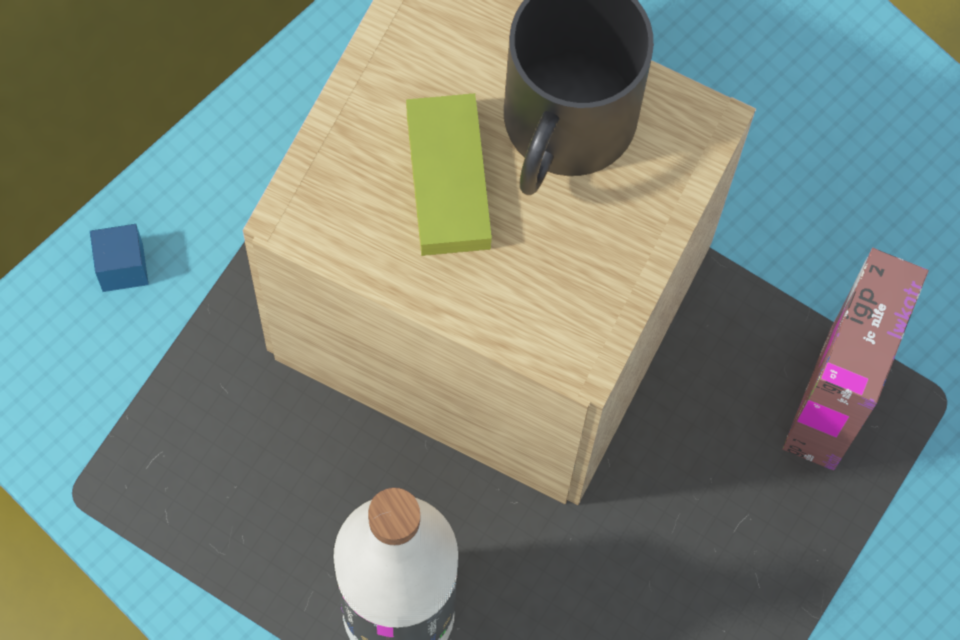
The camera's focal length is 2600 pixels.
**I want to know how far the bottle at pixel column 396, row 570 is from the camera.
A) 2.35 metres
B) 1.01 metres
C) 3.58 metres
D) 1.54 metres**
D

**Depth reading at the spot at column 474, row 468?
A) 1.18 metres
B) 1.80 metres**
B

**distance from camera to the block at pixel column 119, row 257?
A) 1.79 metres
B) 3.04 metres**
A

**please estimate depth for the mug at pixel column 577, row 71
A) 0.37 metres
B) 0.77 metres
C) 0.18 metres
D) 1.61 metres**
D

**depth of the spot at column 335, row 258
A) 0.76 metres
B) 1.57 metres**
B

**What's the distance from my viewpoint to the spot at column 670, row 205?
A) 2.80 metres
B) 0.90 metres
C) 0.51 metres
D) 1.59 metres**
D

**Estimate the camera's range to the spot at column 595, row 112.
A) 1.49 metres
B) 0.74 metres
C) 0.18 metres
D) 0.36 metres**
A

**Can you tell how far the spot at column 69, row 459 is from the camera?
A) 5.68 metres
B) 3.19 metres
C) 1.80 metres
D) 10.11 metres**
C

